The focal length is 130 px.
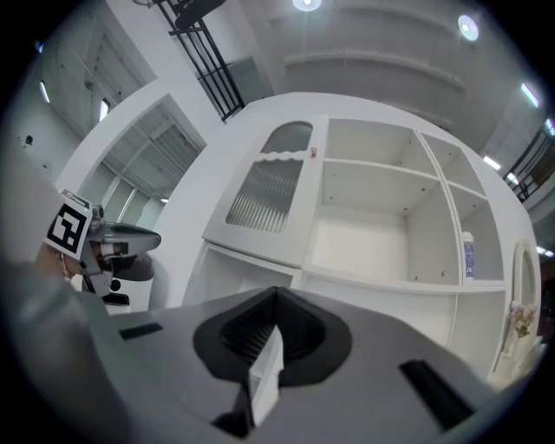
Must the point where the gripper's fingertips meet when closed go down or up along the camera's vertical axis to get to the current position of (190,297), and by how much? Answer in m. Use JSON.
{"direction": "down", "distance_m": 0.161}

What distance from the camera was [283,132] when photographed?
0.49 m

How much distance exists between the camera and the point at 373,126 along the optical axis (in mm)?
425

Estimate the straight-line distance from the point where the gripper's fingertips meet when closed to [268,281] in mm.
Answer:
424

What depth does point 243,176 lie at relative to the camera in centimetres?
41.2

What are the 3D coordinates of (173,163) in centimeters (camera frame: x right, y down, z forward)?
(-224.9, -125.8, 222.5)

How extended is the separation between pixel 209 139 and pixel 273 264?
185.3 centimetres

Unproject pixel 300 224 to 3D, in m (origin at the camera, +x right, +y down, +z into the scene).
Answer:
(0.047, 0.005, 0.281)

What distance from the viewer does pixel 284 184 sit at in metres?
0.35

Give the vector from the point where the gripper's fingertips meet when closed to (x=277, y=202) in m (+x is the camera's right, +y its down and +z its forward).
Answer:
(0.005, -0.103, 0.223)

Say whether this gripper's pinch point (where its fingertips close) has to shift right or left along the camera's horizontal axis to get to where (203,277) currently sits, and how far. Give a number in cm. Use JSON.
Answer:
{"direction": "left", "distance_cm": 21.4}

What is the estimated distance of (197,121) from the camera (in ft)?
3.88

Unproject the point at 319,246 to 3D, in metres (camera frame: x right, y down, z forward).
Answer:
(0.160, 0.097, 0.495)

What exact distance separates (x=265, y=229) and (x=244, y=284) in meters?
0.34

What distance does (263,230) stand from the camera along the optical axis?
30.4 centimetres

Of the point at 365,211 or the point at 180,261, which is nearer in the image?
the point at 365,211

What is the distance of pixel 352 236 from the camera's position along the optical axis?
1.554 feet

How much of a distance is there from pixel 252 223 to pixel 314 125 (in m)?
0.47

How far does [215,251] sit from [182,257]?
52.4cm

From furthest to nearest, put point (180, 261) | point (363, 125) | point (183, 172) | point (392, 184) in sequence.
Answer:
point (183, 172) > point (180, 261) > point (363, 125) > point (392, 184)

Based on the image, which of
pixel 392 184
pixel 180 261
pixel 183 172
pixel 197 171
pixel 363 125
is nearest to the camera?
pixel 392 184

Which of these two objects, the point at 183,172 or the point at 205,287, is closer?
the point at 205,287

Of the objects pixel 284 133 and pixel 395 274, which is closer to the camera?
pixel 395 274

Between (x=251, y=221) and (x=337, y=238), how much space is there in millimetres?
351

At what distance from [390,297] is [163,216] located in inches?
64.80

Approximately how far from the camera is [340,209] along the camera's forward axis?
535 mm

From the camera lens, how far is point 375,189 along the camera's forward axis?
385 millimetres
